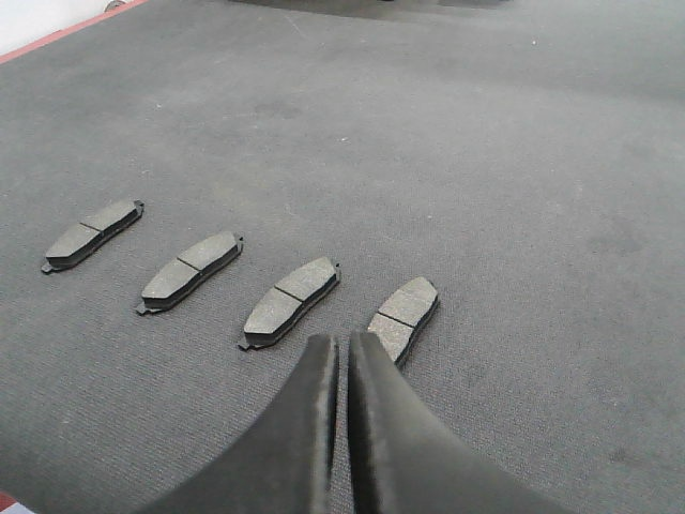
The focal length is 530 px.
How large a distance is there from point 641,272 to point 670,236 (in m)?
0.065

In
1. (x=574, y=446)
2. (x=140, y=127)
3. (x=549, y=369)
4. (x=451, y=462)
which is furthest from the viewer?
(x=140, y=127)

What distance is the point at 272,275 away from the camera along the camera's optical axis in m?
0.472

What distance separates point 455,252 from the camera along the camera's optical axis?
482 mm

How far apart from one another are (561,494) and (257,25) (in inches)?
36.01

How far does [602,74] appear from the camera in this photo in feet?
2.495

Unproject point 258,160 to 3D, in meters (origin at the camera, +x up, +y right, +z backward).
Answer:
(0.094, -0.096, -0.620)

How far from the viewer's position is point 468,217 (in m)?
0.519

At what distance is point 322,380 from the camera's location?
0.328 ft

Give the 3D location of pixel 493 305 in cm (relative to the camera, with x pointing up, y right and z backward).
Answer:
(-5.3, 12.5, -43.1)

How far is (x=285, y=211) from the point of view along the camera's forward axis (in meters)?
0.541

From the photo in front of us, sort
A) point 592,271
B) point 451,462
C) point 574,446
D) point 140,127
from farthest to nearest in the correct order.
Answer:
1. point 140,127
2. point 592,271
3. point 574,446
4. point 451,462

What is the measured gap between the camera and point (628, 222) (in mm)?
503

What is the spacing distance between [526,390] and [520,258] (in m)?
0.137

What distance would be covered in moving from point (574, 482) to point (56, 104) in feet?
2.566

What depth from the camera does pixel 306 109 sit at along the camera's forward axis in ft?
2.338

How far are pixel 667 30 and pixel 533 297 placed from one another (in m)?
0.707

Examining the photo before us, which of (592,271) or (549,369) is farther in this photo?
(592,271)

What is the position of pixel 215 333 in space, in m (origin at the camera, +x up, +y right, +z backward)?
(-0.075, -0.100, -0.425)

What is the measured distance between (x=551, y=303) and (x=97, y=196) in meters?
0.470

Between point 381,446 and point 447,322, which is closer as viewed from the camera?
point 381,446

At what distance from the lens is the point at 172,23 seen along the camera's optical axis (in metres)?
1.024

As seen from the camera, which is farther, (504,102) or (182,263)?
(504,102)
